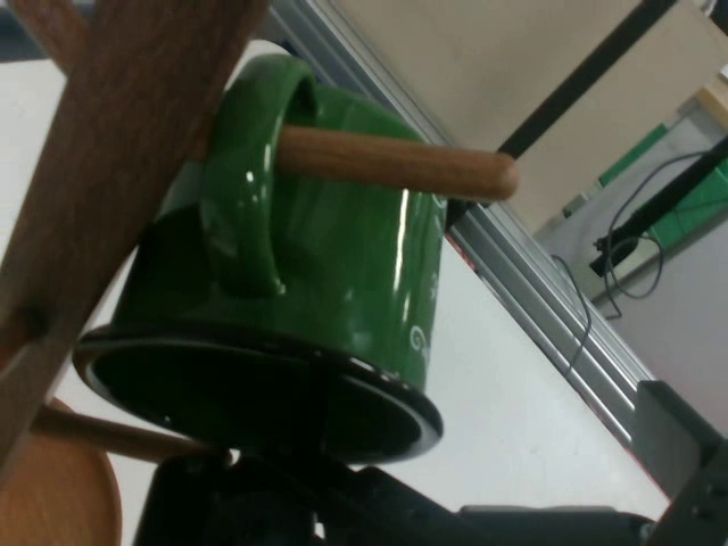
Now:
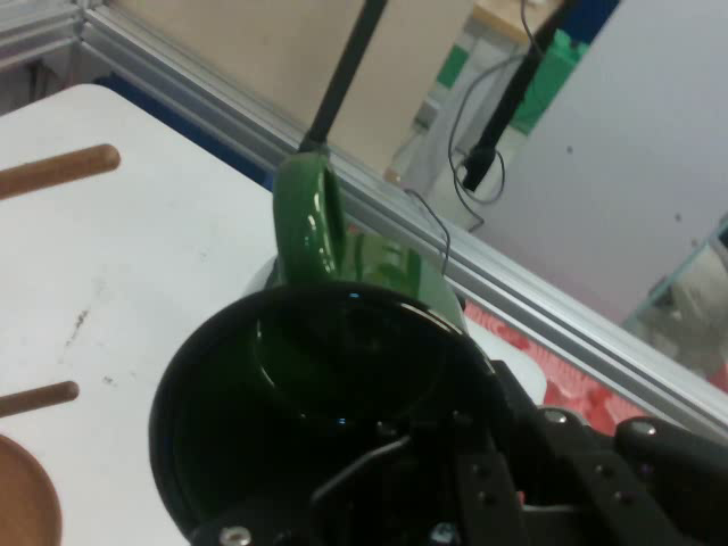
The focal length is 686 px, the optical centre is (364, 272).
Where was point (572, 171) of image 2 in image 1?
out of view
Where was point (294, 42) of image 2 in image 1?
[487, 65]
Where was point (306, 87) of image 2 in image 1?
[483, 115]
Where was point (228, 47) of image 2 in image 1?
[414, 50]
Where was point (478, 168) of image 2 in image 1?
[615, 254]
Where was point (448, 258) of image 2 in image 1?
[582, 347]
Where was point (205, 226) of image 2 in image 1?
hidden
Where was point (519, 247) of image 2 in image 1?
[648, 354]
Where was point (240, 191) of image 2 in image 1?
hidden
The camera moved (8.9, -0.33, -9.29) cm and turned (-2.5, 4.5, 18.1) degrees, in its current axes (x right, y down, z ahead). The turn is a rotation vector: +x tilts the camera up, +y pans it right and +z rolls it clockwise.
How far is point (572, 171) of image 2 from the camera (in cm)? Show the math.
In image 1: out of view, so can't triangulate
Estimated depth: about 105.9 cm
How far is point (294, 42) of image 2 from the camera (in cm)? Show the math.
In image 1: (487, 65)
Lens distortion: small
With the camera's turn undone = (487, 65) rotated by (2.5, -4.5, -18.1) degrees = (359, 14)
Shift in x = 359 - 294 = 65 px
Pixels from centre = 359 - 364 = -5 px
Depth = (focal length * move right - pixels from centre * move ahead) / shift = (686 * 8.9 - (-5) * (-9.29)) / 65 = (6105.4 - 46.45) / 65 = 6058.95 / 65 = 93.2 cm
